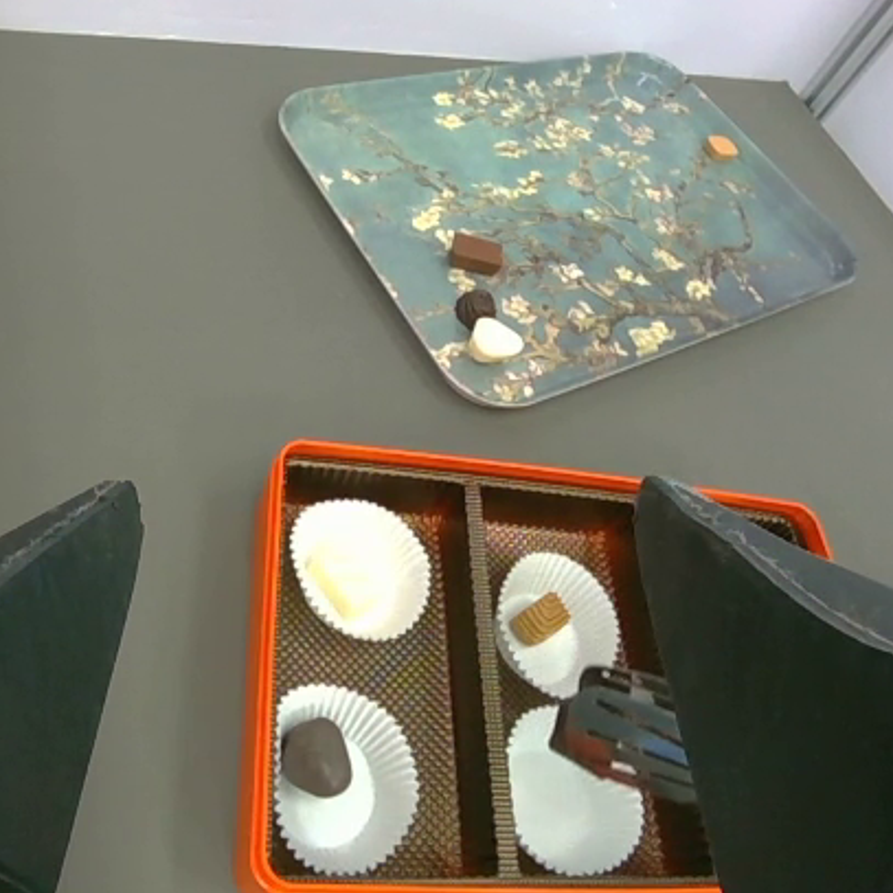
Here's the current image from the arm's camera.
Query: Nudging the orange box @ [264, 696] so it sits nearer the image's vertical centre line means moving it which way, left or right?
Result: Right.
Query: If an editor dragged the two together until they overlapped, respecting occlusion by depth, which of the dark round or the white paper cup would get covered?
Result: The dark round.
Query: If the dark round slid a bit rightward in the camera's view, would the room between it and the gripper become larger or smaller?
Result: Larger.
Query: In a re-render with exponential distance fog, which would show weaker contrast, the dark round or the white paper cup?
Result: The dark round.
